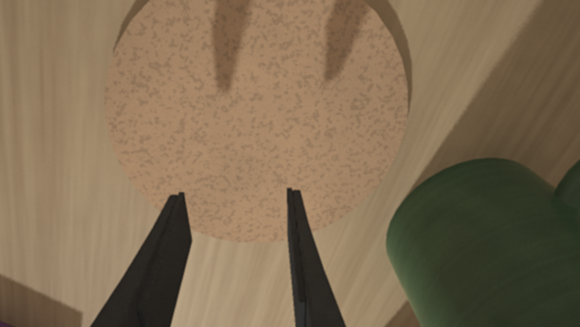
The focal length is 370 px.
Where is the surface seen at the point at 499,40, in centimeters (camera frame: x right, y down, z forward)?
(7.0, -4.1, 12.3)

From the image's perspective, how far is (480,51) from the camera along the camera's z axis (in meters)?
0.124

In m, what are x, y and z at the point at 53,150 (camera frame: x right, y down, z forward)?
(-0.081, -0.004, 0.124)

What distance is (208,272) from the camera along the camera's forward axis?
0.520ft

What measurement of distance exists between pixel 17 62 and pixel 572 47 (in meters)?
0.180

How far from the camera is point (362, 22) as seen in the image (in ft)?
0.363

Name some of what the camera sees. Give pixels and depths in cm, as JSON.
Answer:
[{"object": "coaster", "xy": [256, 105], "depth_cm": 12.0}]

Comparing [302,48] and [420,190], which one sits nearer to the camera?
[302,48]

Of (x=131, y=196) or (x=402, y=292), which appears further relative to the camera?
(x=402, y=292)

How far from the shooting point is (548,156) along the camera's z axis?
14.8 centimetres

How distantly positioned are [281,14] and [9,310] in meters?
0.167

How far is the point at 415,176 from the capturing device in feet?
0.479

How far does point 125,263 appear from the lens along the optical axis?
5.95 inches

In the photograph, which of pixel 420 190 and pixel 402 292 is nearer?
pixel 420 190

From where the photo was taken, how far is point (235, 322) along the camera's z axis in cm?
17.6

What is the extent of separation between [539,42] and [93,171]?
16.0 centimetres

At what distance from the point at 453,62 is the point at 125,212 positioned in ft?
0.427

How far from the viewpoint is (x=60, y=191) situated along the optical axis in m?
0.132
